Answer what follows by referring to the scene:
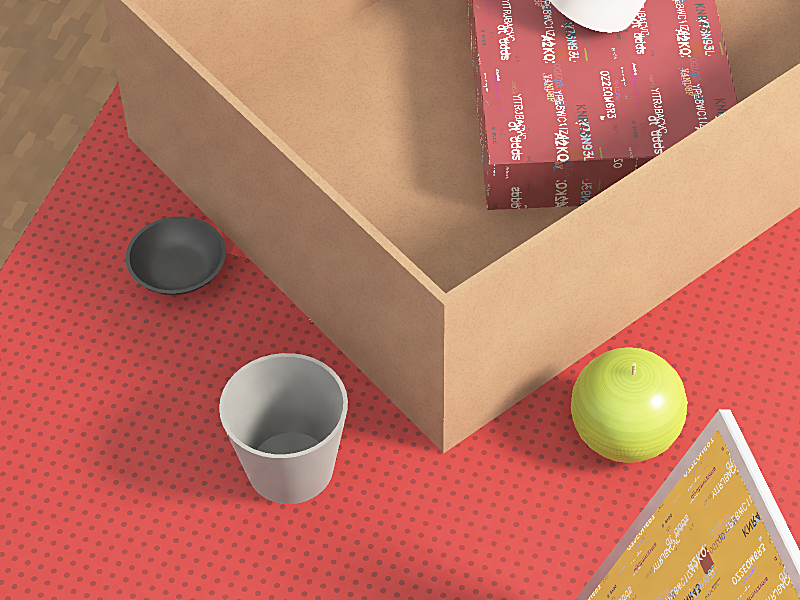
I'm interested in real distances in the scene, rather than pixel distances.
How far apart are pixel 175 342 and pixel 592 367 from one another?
316mm

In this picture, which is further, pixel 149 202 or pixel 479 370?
pixel 149 202

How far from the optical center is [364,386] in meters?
1.365

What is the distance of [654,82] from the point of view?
147.4cm

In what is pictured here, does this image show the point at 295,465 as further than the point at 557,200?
No

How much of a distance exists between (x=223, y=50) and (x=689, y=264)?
41.9 centimetres

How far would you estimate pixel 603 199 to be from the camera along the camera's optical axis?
4.096 feet

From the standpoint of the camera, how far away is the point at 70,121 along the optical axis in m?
2.742

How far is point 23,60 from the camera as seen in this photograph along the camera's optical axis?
2.822m

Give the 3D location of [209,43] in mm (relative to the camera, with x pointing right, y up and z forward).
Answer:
(-153, 206, 1506)

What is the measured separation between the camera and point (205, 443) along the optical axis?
133.6cm

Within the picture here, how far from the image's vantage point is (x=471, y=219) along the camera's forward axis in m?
1.460

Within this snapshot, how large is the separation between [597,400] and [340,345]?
0.690ft

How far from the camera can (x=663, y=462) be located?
132.1 centimetres

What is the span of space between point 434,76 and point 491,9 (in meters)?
0.075

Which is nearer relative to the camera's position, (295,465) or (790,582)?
(790,582)

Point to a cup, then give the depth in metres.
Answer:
[285, 422], 1.329 metres

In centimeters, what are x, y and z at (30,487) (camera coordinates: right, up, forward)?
(-26.0, -13.2, 131.5)
